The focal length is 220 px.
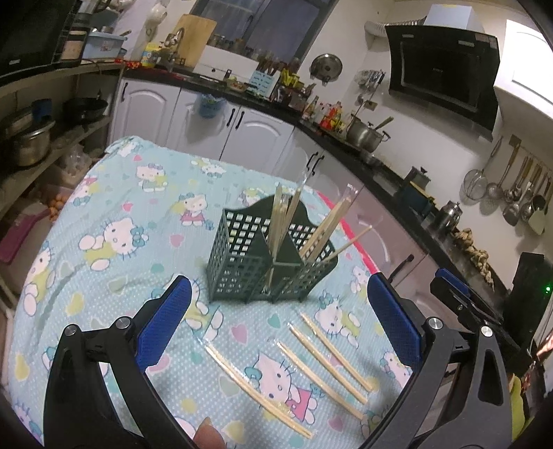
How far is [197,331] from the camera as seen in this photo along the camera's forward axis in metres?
0.25

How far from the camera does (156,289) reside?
26.7 centimetres

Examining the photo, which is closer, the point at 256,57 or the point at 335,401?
the point at 335,401

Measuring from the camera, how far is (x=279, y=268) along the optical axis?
0.30m

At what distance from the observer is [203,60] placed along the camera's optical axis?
1341 millimetres

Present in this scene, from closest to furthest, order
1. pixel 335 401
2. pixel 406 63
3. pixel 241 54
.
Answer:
1. pixel 335 401
2. pixel 406 63
3. pixel 241 54

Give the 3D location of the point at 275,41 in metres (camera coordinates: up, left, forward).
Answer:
(1.662, 0.008, 1.436)

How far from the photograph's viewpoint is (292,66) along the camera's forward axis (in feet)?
5.16

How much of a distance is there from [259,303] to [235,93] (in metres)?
1.43

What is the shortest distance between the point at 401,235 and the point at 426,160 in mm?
789

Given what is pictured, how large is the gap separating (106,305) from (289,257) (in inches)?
10.95

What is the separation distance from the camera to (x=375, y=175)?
870 mm

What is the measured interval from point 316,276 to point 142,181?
0.43 m

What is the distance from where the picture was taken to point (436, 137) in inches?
38.66

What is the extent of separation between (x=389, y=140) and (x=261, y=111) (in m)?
0.93

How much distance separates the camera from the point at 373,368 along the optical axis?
30.2 centimetres

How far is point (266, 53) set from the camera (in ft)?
4.84

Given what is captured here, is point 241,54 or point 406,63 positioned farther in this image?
point 241,54

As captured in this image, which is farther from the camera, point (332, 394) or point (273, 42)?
point (273, 42)

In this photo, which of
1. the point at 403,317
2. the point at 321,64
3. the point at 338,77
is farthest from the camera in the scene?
the point at 338,77

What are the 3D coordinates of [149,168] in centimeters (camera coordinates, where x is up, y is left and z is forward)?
(14.4, 33.0, 47.7)

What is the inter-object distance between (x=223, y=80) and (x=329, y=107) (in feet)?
3.02

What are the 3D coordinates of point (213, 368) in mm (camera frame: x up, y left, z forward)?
(-181, 79, 217)
